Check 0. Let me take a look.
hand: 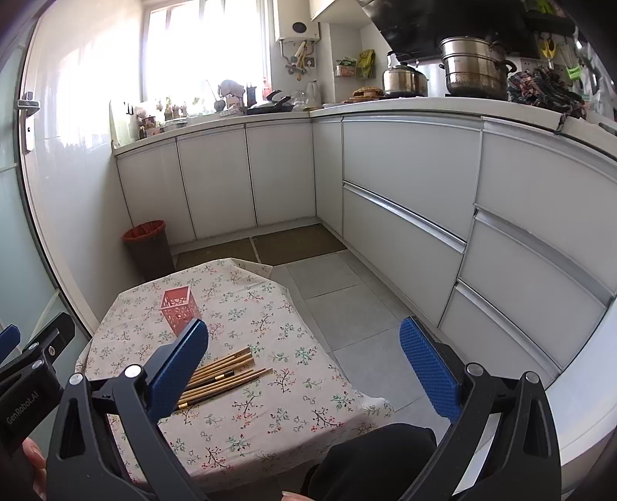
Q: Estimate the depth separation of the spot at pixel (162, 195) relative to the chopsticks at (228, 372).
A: 76.7 cm
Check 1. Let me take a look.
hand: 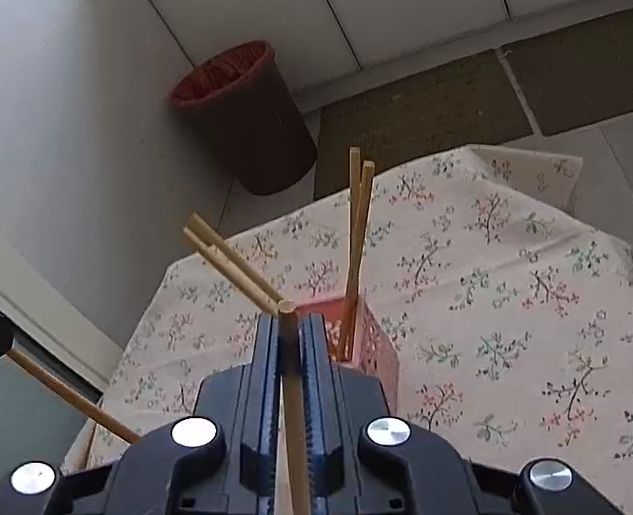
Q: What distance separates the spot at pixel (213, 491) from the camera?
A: 7.3 cm
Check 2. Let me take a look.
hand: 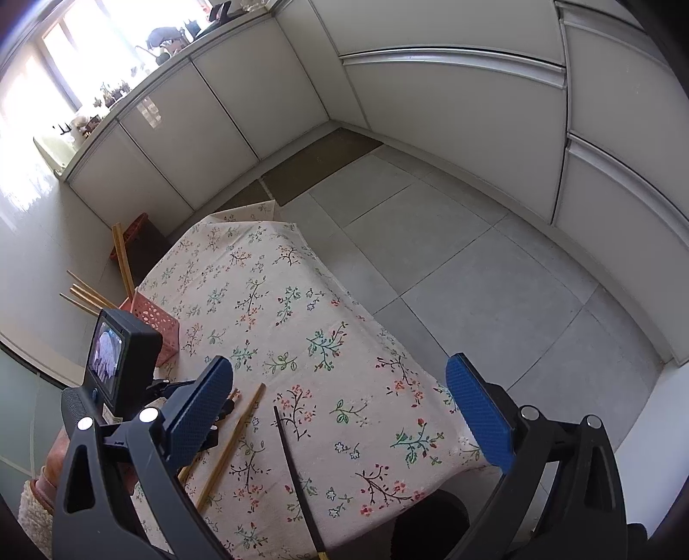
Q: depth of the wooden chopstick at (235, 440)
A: 23.9 cm
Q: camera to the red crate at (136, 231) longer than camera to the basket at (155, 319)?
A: yes
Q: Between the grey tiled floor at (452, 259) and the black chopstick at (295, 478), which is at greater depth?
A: the grey tiled floor
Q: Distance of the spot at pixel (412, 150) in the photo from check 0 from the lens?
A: 63.2 cm
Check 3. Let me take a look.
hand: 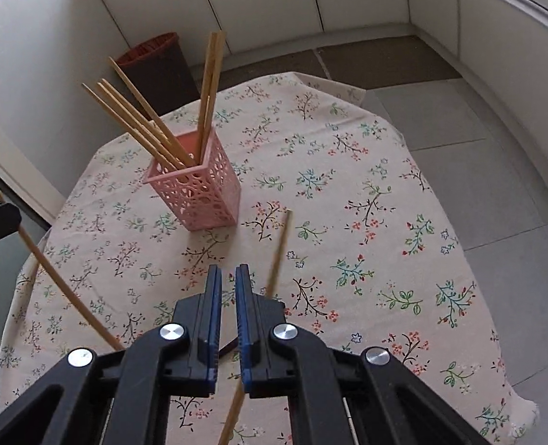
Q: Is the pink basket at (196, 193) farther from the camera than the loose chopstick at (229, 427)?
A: yes
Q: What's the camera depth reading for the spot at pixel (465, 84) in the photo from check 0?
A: 48.6 cm
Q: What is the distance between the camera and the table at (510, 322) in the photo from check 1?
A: 45.0 cm
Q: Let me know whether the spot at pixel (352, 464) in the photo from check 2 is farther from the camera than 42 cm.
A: no
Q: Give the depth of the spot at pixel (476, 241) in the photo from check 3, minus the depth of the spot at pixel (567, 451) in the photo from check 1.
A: 16.8 cm
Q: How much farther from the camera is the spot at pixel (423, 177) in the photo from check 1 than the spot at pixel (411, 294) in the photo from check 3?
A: 34.7 cm
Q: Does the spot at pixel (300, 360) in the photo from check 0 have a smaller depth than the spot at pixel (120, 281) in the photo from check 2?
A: yes
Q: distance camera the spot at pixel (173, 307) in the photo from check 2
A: 43.0 cm
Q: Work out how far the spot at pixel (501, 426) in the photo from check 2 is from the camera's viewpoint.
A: 6.2 cm
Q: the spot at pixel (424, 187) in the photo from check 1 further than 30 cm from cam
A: yes
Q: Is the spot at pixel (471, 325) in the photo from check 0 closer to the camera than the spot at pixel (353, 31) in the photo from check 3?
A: yes
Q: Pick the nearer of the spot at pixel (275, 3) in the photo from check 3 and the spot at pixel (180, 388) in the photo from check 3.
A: the spot at pixel (180, 388) in the photo from check 3
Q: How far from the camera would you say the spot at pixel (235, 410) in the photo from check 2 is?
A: 26.1 cm
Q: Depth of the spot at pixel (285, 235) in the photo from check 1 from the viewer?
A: 65.5 cm
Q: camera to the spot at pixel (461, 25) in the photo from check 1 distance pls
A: 114.0 cm
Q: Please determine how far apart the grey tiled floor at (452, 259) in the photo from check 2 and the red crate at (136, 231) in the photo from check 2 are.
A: 110.7 cm
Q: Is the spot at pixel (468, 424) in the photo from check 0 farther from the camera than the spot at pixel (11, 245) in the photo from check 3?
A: no
